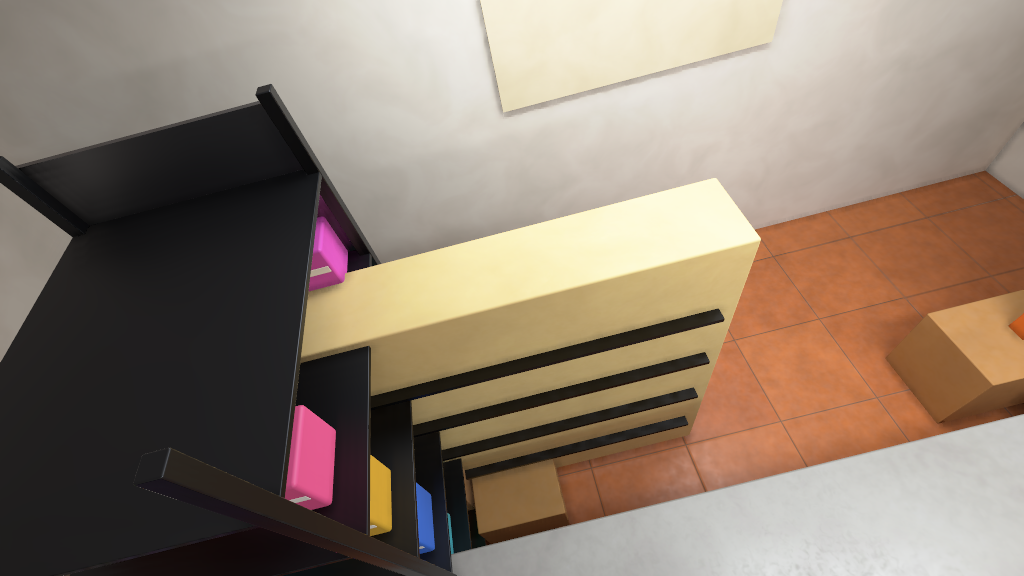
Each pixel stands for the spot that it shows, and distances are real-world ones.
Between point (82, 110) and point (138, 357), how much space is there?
1.800 m

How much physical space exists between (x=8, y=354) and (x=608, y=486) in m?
2.684

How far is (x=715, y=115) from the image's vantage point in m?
2.862

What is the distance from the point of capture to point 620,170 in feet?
10.034

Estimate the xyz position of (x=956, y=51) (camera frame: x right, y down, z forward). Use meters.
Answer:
(2.690, -1.431, 2.827)

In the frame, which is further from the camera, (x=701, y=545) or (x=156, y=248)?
(x=701, y=545)

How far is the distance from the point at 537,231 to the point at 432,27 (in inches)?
48.06

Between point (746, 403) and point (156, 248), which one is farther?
point (746, 403)

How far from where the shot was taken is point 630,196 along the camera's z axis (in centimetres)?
325.4

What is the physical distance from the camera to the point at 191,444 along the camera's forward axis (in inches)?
38.66

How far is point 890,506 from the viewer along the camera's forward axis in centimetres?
176.6

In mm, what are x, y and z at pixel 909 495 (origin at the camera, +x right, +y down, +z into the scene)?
(1512, 789, 1777)

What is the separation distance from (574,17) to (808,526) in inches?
94.43

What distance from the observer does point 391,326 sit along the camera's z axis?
1546mm

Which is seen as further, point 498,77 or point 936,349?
point 936,349

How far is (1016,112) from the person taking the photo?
3.316m

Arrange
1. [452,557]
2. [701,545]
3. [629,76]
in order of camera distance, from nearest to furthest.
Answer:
[701,545]
[452,557]
[629,76]

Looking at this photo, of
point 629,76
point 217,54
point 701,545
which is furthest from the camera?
point 629,76

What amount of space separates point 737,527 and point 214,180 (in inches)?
88.96

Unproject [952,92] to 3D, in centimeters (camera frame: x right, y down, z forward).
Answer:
(289.3, -128.4, 306.7)

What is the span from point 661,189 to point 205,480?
10.232 ft

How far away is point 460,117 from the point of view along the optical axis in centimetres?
256.3

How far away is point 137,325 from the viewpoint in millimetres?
1225
